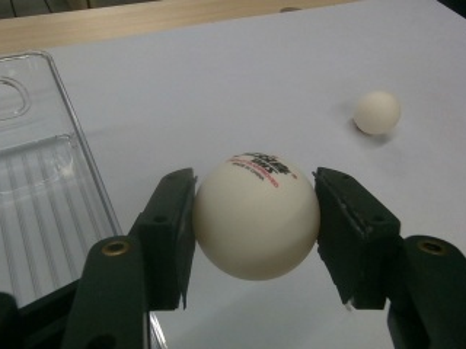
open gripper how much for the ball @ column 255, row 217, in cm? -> 3.3
